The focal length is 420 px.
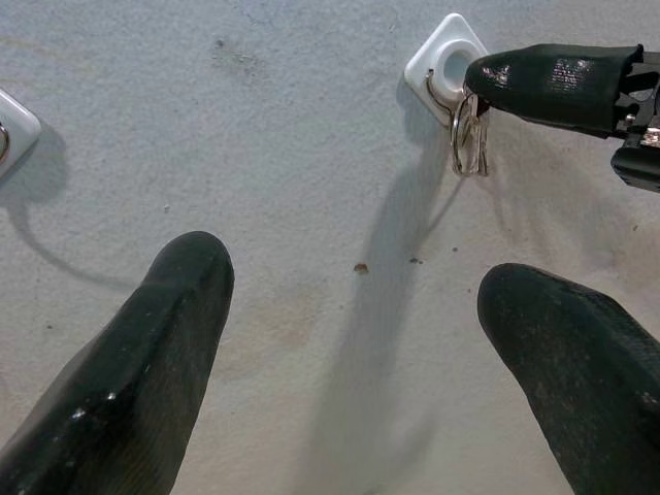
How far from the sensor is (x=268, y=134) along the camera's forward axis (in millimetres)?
197

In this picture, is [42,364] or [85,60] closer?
[85,60]

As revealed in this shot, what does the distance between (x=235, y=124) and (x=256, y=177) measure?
1.04 inches

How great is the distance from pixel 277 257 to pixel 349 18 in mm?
120

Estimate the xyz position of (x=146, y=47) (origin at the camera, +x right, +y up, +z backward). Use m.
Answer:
(-0.076, 0.082, -0.171)

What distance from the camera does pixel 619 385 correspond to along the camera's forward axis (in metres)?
0.061

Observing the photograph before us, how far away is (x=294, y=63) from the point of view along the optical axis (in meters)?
0.190

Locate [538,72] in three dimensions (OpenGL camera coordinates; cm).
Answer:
(8.2, 6.8, -16.3)

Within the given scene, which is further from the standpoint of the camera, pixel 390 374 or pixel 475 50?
pixel 390 374

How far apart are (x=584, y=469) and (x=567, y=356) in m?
0.018

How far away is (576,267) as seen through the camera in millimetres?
282

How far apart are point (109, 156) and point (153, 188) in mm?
22

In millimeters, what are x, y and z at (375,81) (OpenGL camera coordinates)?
(22, 81, -204)

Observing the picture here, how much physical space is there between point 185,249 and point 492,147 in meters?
0.198

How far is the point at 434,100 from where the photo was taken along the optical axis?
0.212 m

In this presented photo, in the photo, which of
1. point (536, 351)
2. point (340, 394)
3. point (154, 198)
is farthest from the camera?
point (340, 394)

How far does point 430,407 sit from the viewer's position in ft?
0.957

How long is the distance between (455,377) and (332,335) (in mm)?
103

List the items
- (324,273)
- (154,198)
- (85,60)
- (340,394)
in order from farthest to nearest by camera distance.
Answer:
(340,394) > (324,273) > (154,198) > (85,60)

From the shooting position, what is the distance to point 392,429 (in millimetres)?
287

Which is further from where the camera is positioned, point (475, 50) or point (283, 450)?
point (283, 450)

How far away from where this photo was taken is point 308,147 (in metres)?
0.205

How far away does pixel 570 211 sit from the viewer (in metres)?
0.266
